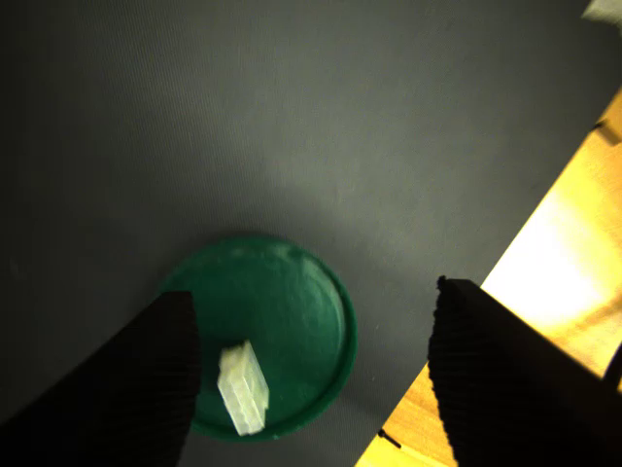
### Camera-wise, the surface at (412, 295) or the surface at (315, 29), which is closer?
the surface at (315, 29)

### How far into the scene is the lid at (293, 302), counting from the camera?
8.3 in

### what depth is the surface at (231, 100) at
7.7 in

